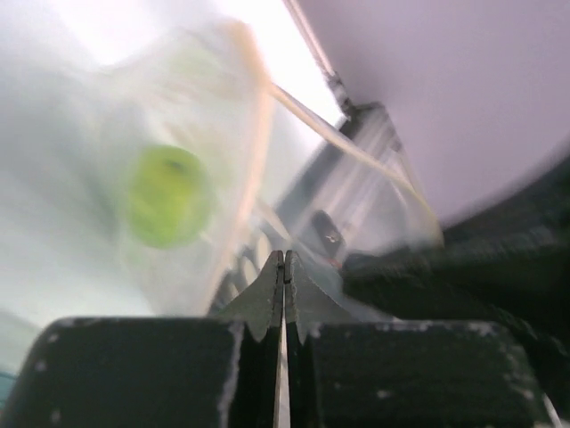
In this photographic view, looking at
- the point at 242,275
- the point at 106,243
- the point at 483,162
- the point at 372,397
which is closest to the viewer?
the point at 372,397

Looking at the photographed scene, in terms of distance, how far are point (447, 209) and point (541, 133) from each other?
22.4cm

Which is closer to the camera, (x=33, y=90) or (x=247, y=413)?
(x=247, y=413)

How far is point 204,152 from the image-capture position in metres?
0.338

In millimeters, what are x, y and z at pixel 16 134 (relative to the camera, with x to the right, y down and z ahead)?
(-196, -59, 248)

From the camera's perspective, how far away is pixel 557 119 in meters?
0.426

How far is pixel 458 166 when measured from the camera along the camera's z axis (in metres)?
0.567

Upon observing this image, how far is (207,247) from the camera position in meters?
0.347

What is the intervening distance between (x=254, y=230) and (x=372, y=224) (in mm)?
231

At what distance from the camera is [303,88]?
1.430 feet

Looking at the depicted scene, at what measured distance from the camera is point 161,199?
0.314 metres

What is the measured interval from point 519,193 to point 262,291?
0.323ft

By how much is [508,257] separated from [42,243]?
0.299 m

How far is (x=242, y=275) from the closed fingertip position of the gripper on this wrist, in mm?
243

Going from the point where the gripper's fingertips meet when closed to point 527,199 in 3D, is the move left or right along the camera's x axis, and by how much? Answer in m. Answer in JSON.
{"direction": "right", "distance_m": 0.084}

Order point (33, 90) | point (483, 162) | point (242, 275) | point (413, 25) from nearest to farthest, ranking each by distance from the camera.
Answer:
point (33, 90), point (242, 275), point (413, 25), point (483, 162)

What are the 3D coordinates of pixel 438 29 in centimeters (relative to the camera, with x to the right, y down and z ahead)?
(18.5, -23.0, 42.4)

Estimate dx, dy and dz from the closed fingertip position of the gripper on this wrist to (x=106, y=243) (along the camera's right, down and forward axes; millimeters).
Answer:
(-151, 5, 143)

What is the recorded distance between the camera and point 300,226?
44.2 centimetres

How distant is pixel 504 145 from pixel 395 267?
463mm

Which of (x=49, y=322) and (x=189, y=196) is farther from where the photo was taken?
(x=189, y=196)

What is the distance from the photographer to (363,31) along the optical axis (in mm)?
473

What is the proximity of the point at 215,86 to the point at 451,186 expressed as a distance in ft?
1.480

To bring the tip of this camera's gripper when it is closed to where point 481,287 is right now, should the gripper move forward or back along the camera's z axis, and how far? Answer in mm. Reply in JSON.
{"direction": "back", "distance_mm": 25}

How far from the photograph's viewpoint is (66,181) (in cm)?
27.0

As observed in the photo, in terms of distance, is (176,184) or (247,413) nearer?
(247,413)

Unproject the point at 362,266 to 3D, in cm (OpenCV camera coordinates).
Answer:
(3.1, 2.0, 14.4)
